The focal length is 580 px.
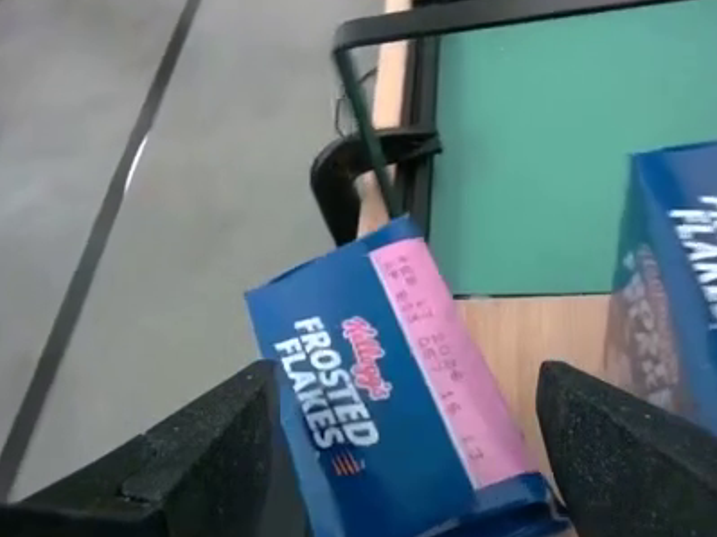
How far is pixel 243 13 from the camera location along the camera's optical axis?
2195 millimetres

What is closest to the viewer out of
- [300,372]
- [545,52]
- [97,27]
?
[300,372]

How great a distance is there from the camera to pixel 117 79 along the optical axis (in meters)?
2.174

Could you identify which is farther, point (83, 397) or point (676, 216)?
point (83, 397)

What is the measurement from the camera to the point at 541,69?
0.380 meters

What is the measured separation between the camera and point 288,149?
1.706m

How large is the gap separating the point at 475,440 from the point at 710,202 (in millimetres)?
64

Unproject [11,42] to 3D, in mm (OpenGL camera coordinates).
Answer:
(-1543, 1006, -2587)

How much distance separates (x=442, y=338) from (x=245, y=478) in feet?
0.161

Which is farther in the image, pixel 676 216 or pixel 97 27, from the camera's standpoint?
pixel 97 27

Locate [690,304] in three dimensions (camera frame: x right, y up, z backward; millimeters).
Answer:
(59, -6, -103)

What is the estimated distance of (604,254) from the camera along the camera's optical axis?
0.297 m

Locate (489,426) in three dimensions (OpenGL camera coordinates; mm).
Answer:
(24, -29, -105)

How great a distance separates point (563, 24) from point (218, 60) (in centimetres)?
186.9

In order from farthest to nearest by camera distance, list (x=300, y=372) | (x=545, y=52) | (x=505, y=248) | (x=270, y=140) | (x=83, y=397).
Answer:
(x=270, y=140) > (x=83, y=397) > (x=545, y=52) > (x=505, y=248) > (x=300, y=372)

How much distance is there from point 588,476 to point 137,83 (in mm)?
2309

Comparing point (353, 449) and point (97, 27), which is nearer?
point (353, 449)

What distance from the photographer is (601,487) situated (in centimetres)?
8.3

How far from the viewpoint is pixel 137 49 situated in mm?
2257

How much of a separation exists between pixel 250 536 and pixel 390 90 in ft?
1.137

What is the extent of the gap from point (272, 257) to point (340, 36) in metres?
1.358

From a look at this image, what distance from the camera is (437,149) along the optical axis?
0.340m

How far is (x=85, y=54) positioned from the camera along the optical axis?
2.345 metres
